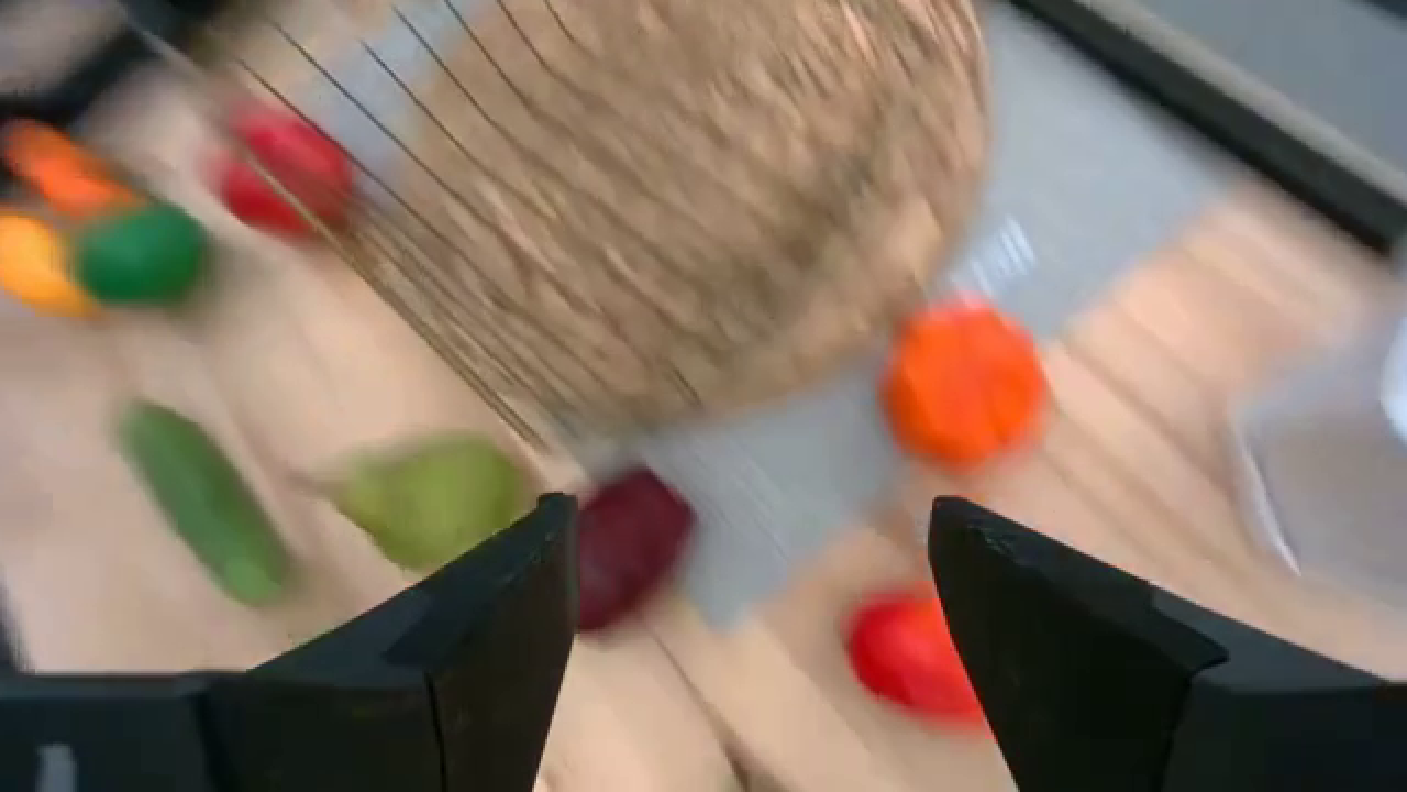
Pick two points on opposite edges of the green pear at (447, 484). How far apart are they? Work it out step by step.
Real size: about 7.7 cm
Opposite edges: (365, 531), (503, 453)
Size in the image = sqrt((503 - 365)^2 + (531 - 453)^2) = 159 px
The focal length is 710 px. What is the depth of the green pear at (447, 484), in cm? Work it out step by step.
Distance = focal length * real size / size in the image = 710 * 7.7 / 159 = 34.4 cm
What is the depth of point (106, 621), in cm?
44.7
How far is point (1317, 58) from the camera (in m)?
0.364
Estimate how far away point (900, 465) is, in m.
0.364
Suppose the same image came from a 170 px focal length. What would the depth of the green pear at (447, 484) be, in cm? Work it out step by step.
Distance = focal length * real size / size in the image = 170 * 7.7 / 159 = 8.2 cm
